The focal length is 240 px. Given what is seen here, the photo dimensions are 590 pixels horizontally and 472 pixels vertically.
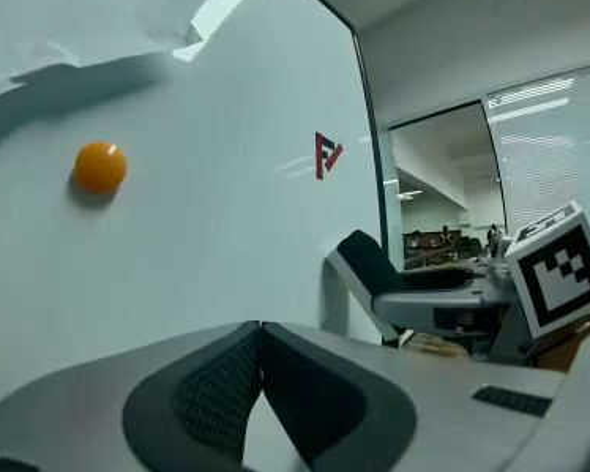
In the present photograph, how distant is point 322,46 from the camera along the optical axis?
29.5cm

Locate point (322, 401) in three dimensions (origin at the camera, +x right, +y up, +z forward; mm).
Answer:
(11, -57, 76)

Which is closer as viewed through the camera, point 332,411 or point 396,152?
point 332,411

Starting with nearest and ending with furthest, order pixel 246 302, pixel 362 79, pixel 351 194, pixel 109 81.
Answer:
pixel 109 81 < pixel 246 302 < pixel 351 194 < pixel 362 79

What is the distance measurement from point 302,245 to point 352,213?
10.7 centimetres

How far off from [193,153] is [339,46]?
35.4 cm

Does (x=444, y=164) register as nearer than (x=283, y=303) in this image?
No

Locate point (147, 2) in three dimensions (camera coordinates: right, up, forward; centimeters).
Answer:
(-10.9, 18.0, 11.0)

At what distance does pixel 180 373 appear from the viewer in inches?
2.50

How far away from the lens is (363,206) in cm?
33.4

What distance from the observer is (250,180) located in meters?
0.192

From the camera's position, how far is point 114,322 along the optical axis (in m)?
0.116

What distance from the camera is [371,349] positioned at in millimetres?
84

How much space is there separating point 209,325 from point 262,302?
0.051 metres

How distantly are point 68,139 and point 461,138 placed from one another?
2.908 m

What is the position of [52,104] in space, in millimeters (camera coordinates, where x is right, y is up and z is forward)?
(-141, 74, 84)

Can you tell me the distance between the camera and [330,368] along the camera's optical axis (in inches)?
2.93

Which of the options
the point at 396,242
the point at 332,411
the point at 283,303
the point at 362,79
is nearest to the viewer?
the point at 332,411

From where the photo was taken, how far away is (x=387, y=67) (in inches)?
83.62

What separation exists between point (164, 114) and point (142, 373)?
157 millimetres

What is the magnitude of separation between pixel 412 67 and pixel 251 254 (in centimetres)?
272.6

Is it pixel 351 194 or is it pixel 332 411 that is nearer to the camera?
pixel 332 411

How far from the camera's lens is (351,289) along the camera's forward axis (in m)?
0.248
